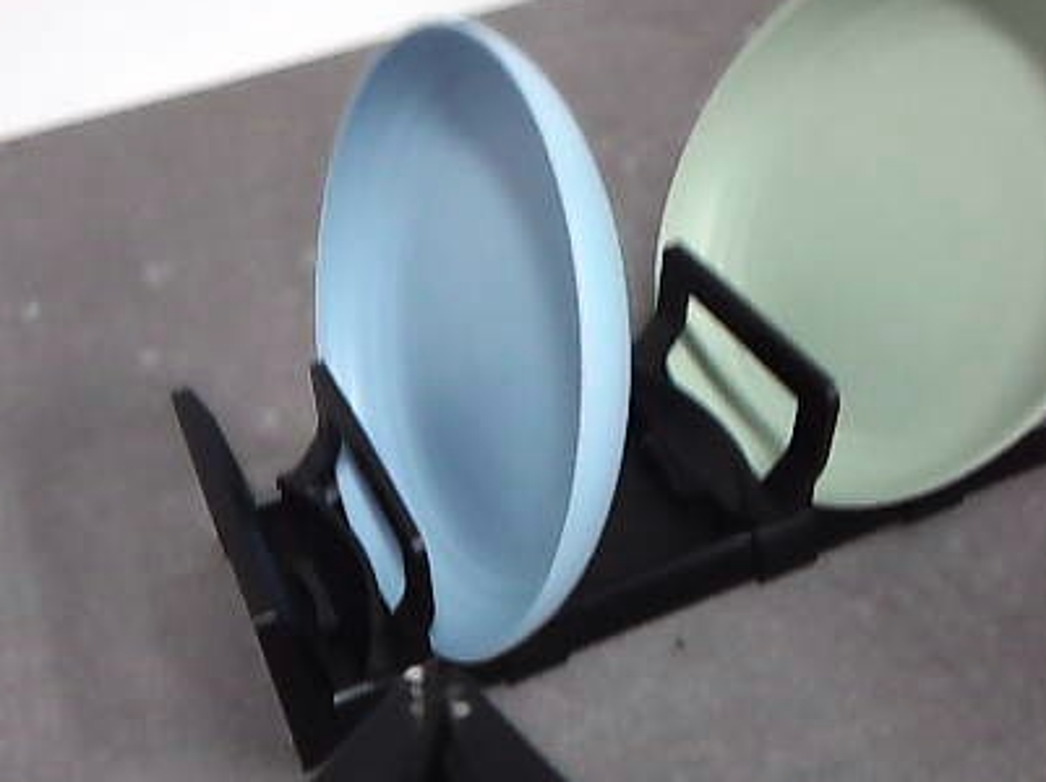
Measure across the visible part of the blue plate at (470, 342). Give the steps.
Real size ≈ 19.1 cm
Edge pixels: (472, 22), (472, 663)
Apparent size = 663 - 22 = 641 px
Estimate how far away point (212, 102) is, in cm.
75.0
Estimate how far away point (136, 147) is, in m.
0.716
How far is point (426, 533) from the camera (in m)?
0.420
